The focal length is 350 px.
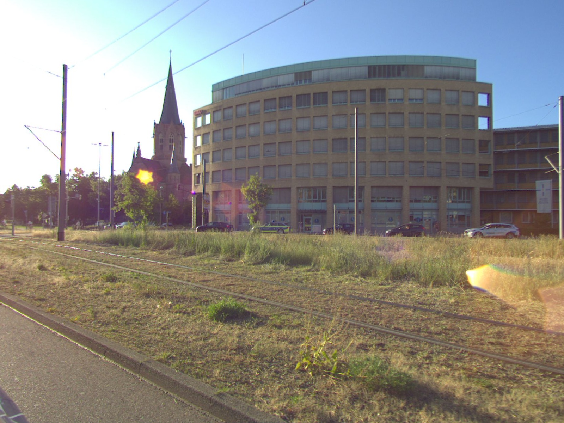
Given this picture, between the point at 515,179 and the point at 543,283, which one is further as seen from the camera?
the point at 515,179

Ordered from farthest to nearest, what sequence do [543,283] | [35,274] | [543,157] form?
[543,157] → [35,274] → [543,283]

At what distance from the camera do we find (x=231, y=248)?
42.7 ft

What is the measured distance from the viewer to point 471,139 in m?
53.5

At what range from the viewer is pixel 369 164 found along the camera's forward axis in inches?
2057

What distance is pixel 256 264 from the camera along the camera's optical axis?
10876mm

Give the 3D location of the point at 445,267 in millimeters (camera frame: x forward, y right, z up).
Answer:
(8247, 3730, -1248)

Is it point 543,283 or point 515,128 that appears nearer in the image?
point 543,283

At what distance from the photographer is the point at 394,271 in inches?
342

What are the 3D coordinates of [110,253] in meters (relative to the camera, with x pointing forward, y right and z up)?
(14.69, -7.30, -1.73)

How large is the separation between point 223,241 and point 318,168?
41.6 meters

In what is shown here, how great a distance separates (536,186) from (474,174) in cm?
826

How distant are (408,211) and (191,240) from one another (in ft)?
141

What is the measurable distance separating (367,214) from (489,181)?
19421 mm

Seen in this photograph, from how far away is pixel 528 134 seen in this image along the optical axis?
57.4 meters

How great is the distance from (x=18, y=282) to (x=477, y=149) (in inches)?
2313

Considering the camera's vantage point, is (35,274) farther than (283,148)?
No

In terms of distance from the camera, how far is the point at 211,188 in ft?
203

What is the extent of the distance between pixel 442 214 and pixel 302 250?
4596 centimetres

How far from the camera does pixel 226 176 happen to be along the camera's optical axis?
60.1m

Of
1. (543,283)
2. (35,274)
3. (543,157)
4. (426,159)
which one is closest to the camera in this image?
(543,283)

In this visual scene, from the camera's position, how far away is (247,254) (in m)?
11.7

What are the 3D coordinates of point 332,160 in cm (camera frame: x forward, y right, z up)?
(5288, 754, 740)
